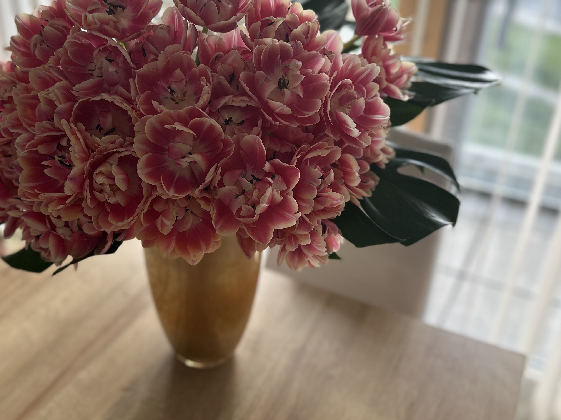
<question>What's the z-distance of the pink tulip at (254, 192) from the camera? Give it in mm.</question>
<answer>Roughly 777 millimeters.</answer>
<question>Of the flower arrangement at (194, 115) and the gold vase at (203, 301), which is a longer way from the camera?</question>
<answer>My answer is the gold vase.</answer>
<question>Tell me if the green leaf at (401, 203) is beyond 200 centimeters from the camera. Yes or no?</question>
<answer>no</answer>
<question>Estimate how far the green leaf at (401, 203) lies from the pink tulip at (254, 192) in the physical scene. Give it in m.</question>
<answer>Best guess: 0.188 meters.</answer>
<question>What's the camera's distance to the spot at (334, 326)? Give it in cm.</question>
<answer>117.3 centimeters from the camera.</answer>
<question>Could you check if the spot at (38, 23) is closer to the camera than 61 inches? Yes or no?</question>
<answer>yes</answer>
